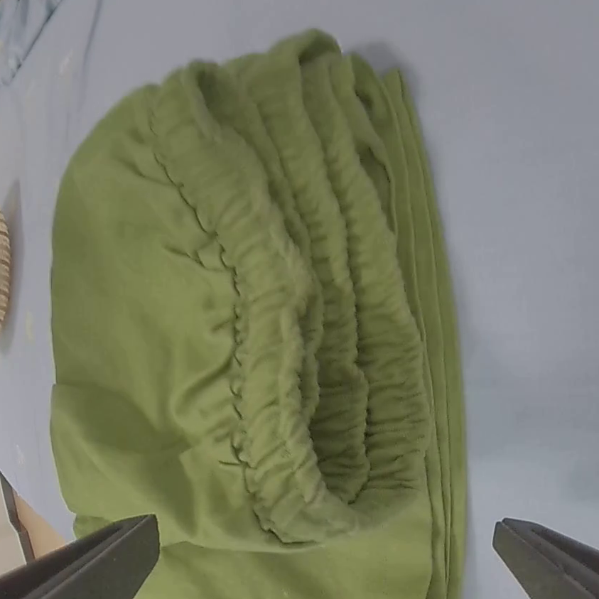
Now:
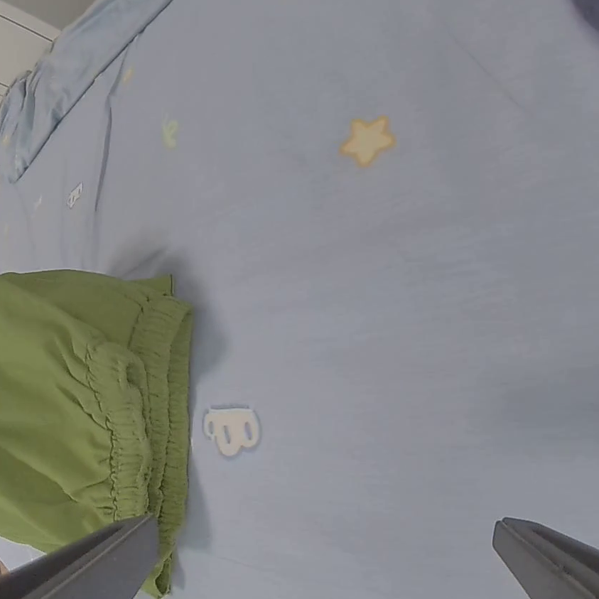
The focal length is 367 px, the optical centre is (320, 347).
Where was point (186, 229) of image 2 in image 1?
[174, 39]
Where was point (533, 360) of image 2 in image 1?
[570, 62]
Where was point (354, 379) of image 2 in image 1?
hidden
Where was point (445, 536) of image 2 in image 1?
[473, 288]
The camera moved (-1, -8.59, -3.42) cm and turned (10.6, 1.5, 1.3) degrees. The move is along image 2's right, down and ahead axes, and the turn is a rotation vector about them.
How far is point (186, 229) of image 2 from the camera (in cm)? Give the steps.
Same point in image 1: (174, 39)
Lens distortion: too large to triangulate
Depth by eye: about 27.8 cm
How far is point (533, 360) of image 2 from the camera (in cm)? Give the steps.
Same point in image 1: (570, 62)
Lens distortion: too large to triangulate
Depth by eye: about 14.3 cm
